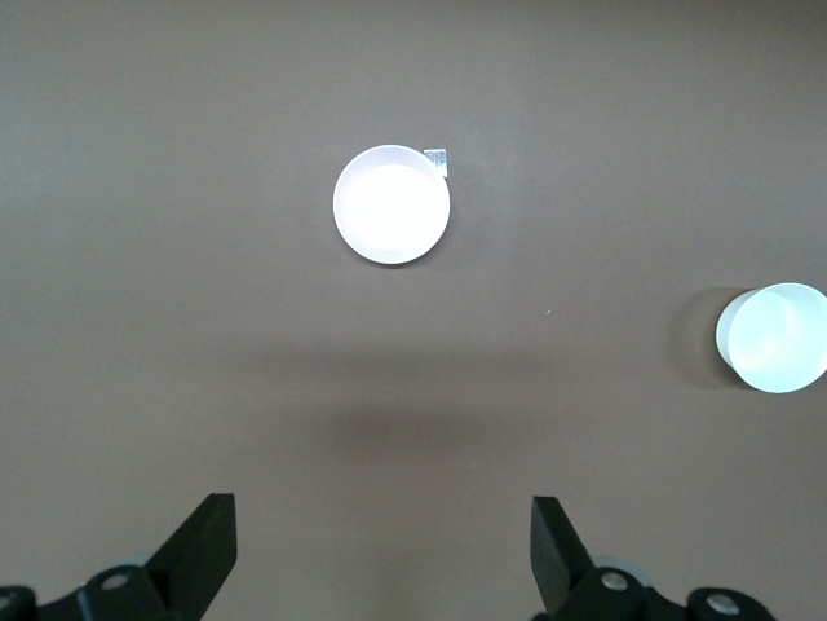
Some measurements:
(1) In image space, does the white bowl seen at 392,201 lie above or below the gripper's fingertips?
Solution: In the picture, the white bowl seen at 392,201 is above the gripper's fingertips.
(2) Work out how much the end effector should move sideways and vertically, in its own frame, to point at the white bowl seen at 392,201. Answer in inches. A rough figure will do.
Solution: It's 1 inch left and 6 inches up.
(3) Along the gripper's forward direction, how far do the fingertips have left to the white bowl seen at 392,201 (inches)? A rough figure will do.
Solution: Something like 16 inches.
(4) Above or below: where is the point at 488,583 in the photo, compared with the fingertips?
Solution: The point at 488,583 appears below the fingertips in the photo.
